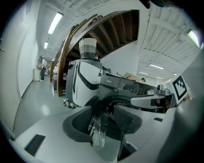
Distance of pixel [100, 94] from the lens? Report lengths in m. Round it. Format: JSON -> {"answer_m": 0.53}
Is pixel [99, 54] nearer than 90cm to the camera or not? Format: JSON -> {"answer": false}
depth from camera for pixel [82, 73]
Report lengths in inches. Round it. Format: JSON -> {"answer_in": 29}
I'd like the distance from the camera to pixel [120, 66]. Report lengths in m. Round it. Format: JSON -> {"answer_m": 1.71}
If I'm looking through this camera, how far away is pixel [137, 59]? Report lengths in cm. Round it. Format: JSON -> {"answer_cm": 178}
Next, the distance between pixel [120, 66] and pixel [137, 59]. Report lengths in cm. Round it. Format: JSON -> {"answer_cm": 102}
